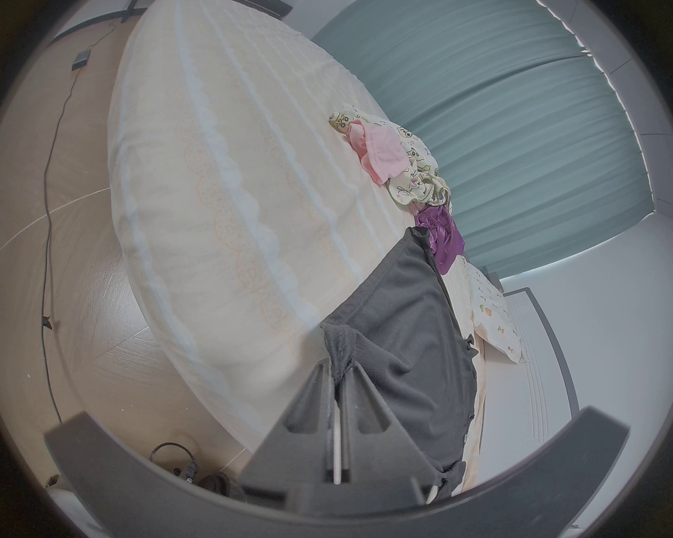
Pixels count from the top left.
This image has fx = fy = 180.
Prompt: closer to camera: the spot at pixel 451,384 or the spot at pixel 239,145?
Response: The spot at pixel 239,145

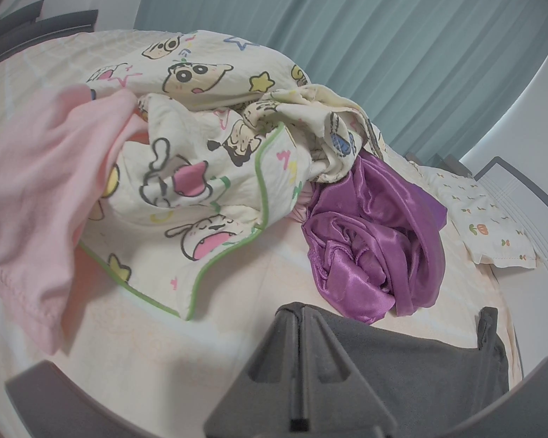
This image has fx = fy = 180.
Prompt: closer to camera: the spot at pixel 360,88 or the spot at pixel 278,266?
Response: The spot at pixel 278,266

